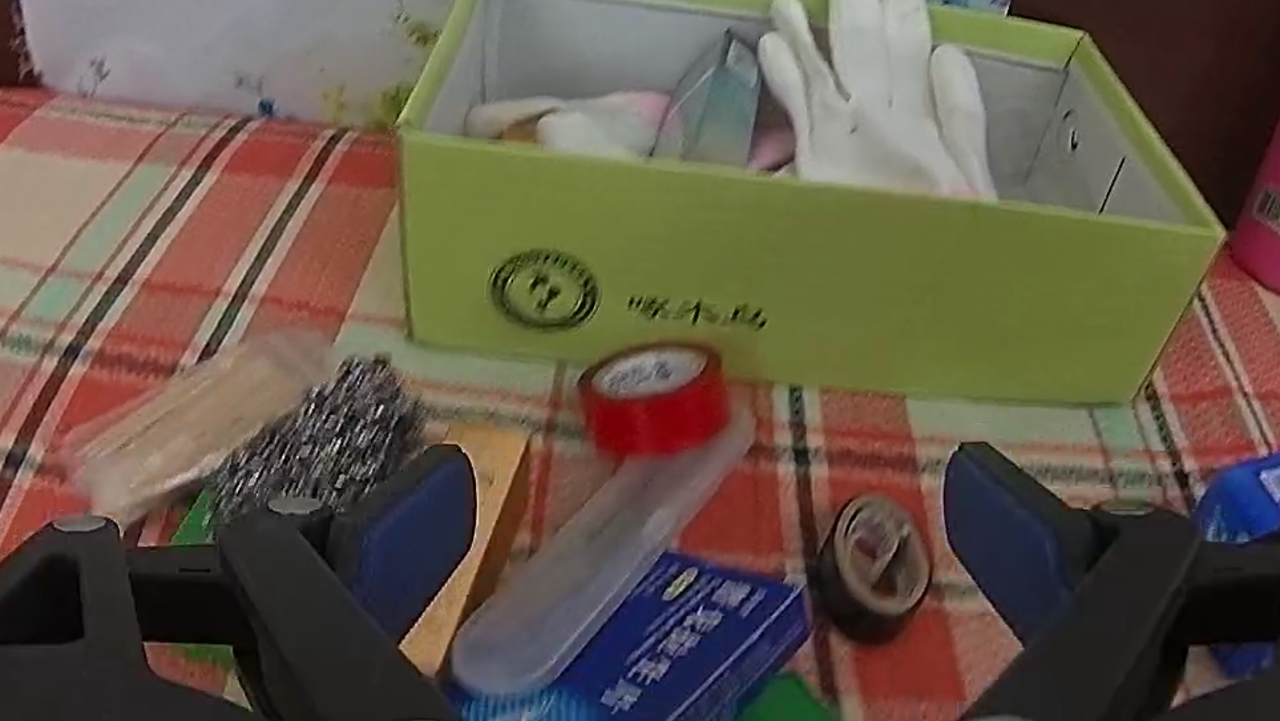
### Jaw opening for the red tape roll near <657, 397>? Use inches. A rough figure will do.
about 2 in

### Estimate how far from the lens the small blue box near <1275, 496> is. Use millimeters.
about 271 mm

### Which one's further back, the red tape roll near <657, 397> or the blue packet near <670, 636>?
the red tape roll

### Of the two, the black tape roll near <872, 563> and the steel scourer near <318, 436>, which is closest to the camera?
the steel scourer

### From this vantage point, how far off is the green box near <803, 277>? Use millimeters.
about 321 mm

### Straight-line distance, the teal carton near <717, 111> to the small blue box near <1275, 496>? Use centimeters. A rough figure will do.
about 24 cm

